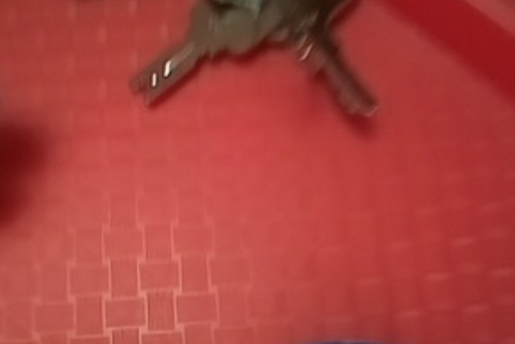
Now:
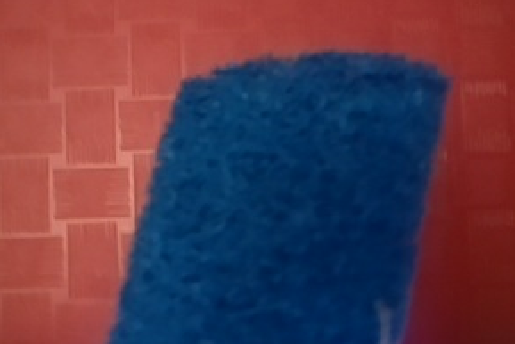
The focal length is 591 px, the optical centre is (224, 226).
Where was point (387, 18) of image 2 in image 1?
[335, 268]
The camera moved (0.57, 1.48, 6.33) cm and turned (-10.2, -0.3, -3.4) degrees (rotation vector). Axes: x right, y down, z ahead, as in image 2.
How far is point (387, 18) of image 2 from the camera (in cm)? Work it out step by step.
Same point in image 1: (335, 268)
Lens distortion: small
Without the rotation = (335, 268) rotated by (10.2, 0.3, 3.4) degrees = (339, 169)
Shift in y = 169 − 18 = 151 px
Pixels from centre = 169 − 226 = -57 px
Depth = (focal length × move down − pixels from centre × move ahead) ÷ shift = (591 × 1.48 − (-57) × 6.33) ÷ 151 = (874.68 − (-360.81)) ÷ 151 = 1235.49 ÷ 151 = 8.2 cm
